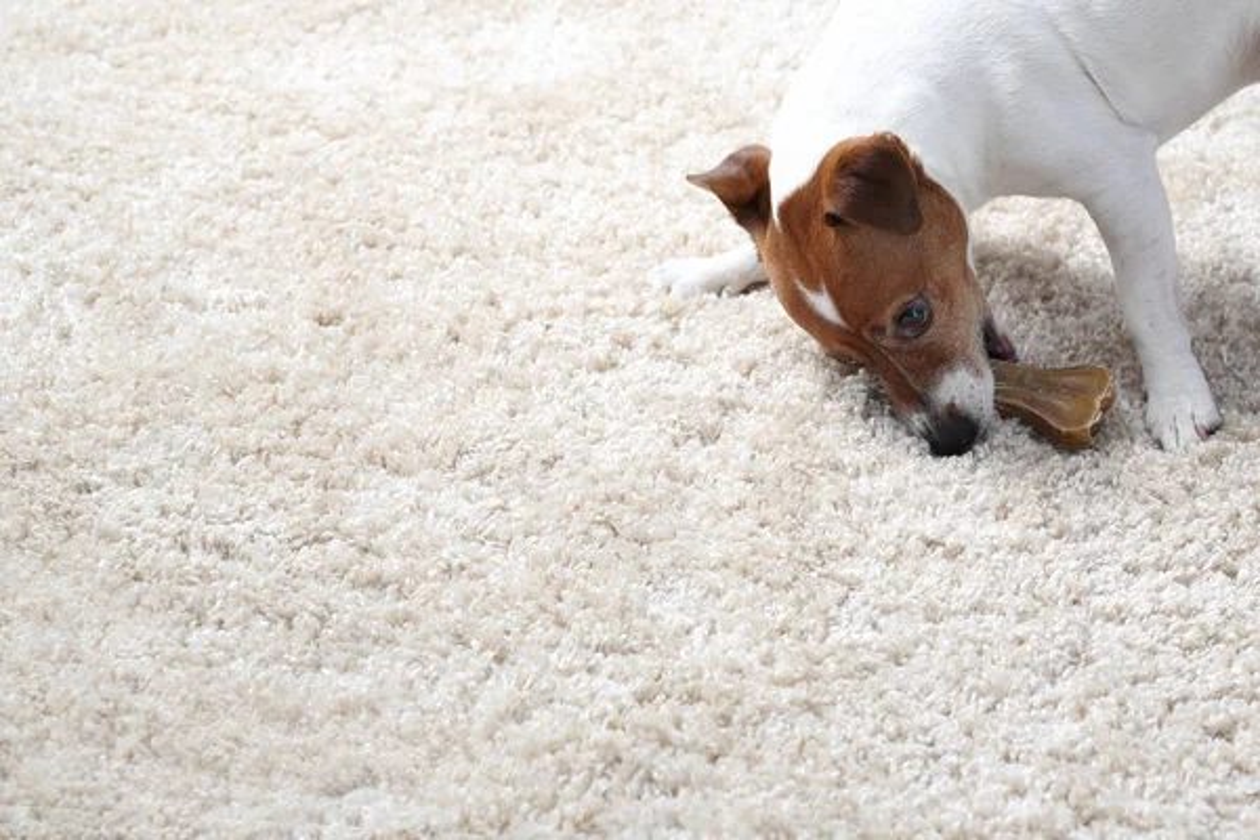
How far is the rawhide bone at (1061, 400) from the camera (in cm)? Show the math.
Edge pixels: (994, 398), (1114, 398)
Physical size: about 18.6 cm
Size in pixels = 1114 - 994 = 120 px
Focal length: about 1410 px
Depth = focal length * physical size / size in pixels = 1410 * 18.6 / 120 = 218.6 cm
